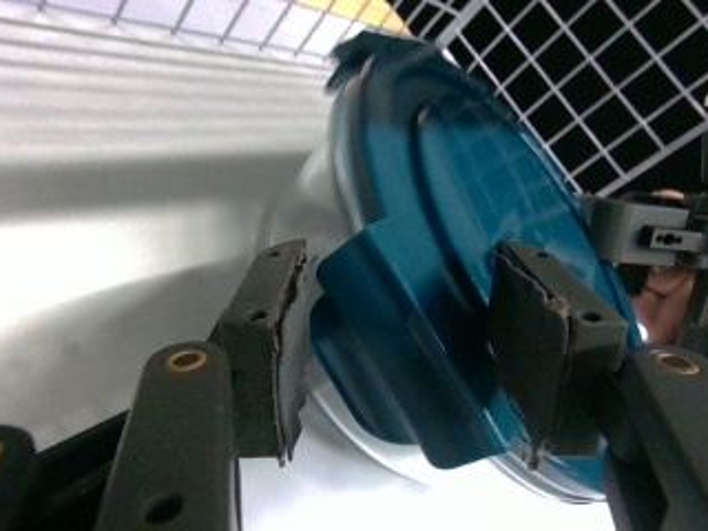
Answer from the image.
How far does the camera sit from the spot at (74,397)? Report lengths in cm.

10.9 cm

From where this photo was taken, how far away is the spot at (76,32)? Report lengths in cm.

16.7 cm

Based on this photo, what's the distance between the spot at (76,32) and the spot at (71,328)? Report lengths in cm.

11.3 cm

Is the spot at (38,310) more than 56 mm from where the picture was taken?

Yes

